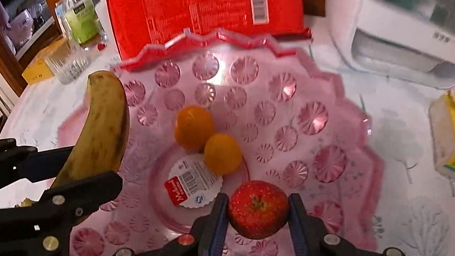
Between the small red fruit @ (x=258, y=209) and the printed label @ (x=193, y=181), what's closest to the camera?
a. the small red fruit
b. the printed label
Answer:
a
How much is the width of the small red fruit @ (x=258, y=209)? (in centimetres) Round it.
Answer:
3 cm.
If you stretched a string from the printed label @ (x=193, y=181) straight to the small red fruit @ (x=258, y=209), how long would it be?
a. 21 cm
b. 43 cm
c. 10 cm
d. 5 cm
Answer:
c
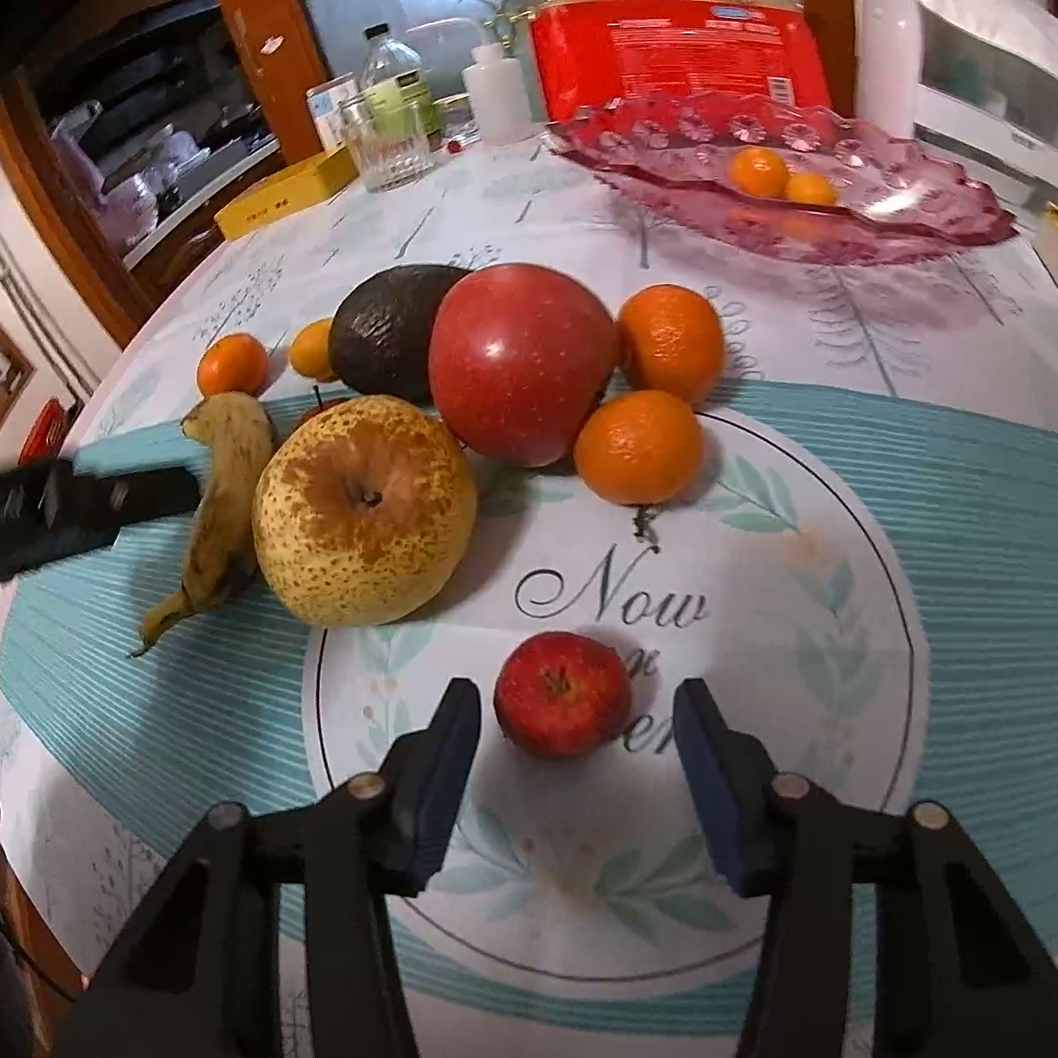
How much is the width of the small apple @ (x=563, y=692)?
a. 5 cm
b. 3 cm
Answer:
b
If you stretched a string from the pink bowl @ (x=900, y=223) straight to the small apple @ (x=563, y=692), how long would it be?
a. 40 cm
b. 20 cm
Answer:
b
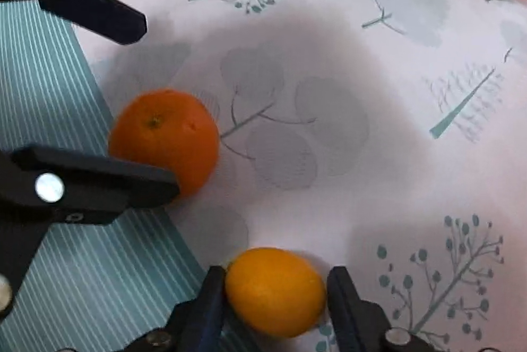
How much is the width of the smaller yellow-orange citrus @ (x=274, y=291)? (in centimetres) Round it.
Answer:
4 cm.
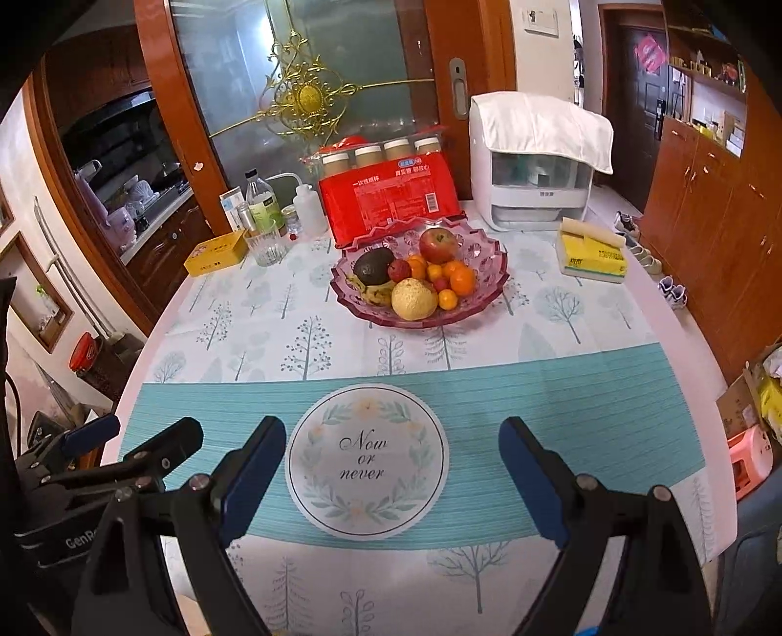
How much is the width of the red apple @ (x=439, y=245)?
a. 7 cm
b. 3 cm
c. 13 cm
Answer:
a
